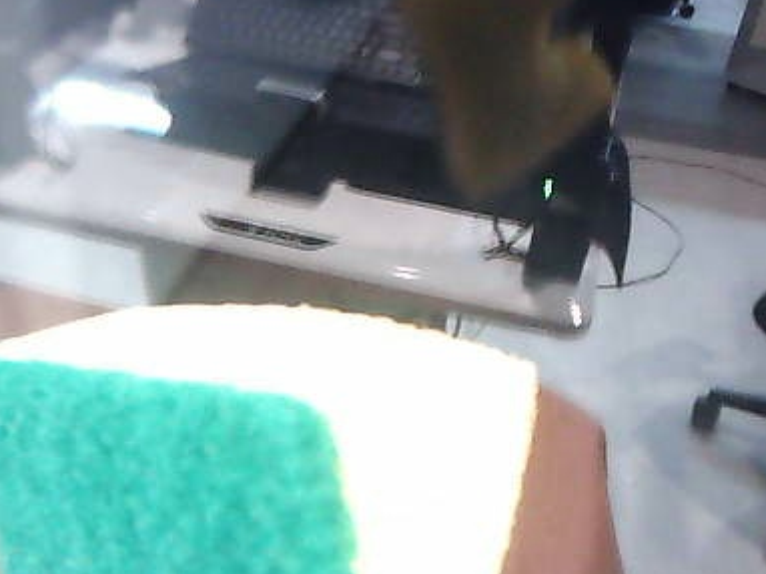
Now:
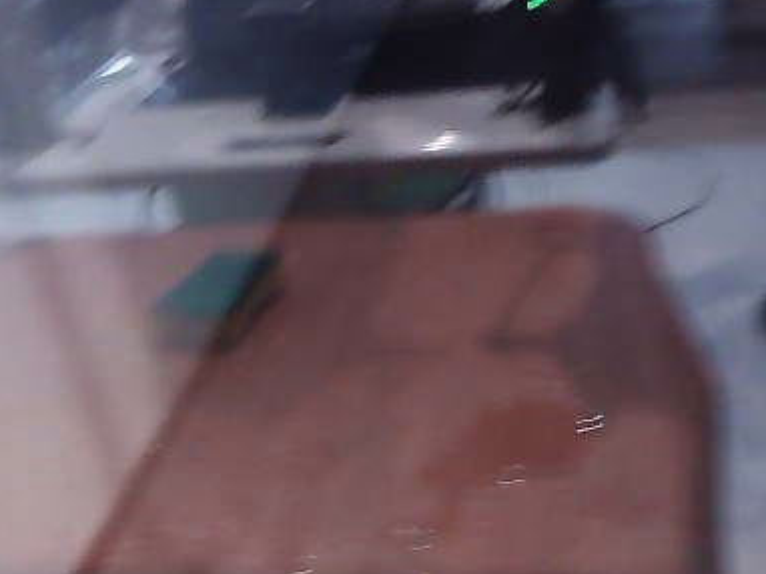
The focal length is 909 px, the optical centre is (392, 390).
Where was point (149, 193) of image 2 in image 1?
[123, 247]
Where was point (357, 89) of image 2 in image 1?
[350, 180]
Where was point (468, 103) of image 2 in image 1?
[454, 230]
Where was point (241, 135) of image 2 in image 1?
[225, 209]
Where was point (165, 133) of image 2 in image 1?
[147, 182]
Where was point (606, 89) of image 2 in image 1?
[596, 255]
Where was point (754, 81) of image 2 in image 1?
[742, 146]
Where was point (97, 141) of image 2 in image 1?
[74, 174]
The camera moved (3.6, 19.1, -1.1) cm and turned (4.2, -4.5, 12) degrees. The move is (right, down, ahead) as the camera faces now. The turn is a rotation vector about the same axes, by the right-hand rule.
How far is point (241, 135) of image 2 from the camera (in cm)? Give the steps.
Same point in image 1: (225, 209)
Lens distortion: small
With the camera's turn undone = (225, 209) rotated by (-4.2, 4.5, -12) degrees = (273, 309)
Shift in y = 309 - 135 = 174 px
Pixels from centre = 309 - 390 = -81 px
Depth = (focal length × move down - pixels from centre × move ahead) / shift = (909 × 19.1 - (-81) × (-1.1)) / 174 = (17361.9 - 89.1) / 174 = 17272.8 / 174 = 99.3 cm
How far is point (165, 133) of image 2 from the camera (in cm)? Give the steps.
Same point in image 1: (147, 182)
Lens distortion: small
With the camera's turn undone = (147, 182) rotated by (-4.2, 4.5, -12) degrees = (194, 300)
Shift in y = 300 - 133 = 167 px
Pixels from centre = 300 - 390 = -90 px
Depth = (focal length × move down - pixels from centre × move ahead) / shift = (909 × 19.1 - (-90) × (-1.1)) / 167 = (17361.9 - 99) / 167 = 17262.9 / 167 = 103.4 cm
